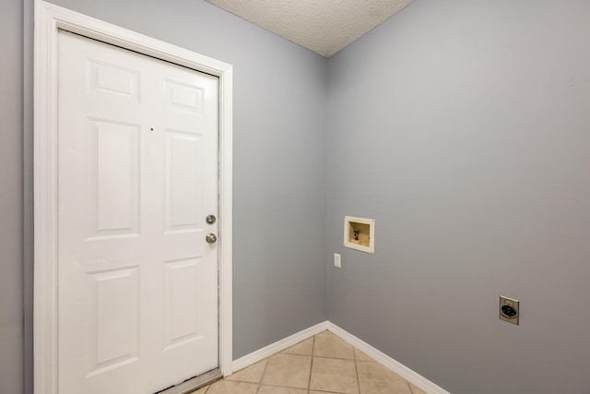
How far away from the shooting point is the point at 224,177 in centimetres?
153

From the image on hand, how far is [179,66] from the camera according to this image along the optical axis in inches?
56.4

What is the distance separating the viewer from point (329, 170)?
2.07 meters

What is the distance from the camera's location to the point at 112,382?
126 centimetres

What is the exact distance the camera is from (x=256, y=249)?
1691mm

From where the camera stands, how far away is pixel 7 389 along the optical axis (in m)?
1.02

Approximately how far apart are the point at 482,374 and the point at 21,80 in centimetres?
262

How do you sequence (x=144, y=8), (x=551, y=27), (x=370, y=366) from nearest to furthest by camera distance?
(x=551, y=27), (x=144, y=8), (x=370, y=366)

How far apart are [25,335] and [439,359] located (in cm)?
212

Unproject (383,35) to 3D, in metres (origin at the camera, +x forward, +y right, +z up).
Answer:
(1.66, 0.63, 1.15)

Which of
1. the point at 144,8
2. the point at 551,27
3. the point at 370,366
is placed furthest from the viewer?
the point at 370,366

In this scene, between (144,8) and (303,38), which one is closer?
(144,8)

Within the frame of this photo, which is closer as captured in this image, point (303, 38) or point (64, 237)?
point (64, 237)

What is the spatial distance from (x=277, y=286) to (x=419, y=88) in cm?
169

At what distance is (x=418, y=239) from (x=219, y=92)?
1611 millimetres

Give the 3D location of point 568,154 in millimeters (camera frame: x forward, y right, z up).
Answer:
(975, 1144, 178)

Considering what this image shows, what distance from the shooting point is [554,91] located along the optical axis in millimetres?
1002

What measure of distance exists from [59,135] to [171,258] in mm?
828

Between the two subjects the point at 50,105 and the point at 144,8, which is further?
the point at 144,8

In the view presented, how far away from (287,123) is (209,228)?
3.21ft

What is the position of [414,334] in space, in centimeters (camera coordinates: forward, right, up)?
(149, 77, -88)

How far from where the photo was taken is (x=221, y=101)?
1541 mm

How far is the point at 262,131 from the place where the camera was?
1.70 metres
